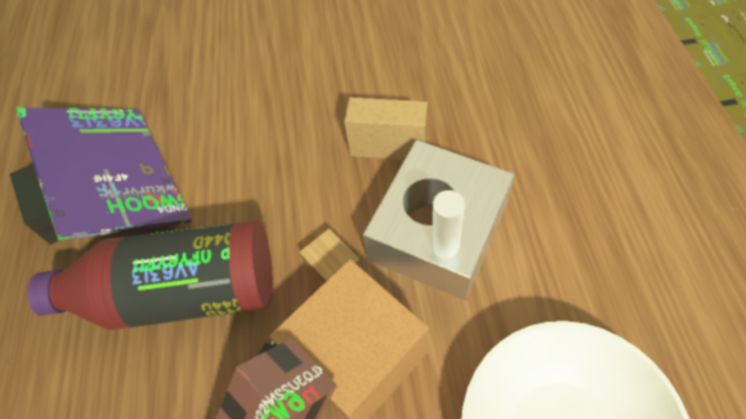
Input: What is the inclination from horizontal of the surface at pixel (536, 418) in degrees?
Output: 0
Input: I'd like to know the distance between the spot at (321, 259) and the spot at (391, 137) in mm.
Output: 115
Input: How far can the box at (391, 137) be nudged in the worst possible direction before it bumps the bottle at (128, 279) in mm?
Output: 101
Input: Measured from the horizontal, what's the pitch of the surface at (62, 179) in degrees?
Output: 34
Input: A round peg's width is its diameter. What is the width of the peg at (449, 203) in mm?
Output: 19
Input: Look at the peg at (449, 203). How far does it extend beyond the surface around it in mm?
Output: 57
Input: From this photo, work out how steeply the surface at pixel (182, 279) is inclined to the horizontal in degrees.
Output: 32
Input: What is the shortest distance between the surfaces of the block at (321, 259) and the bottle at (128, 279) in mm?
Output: 23
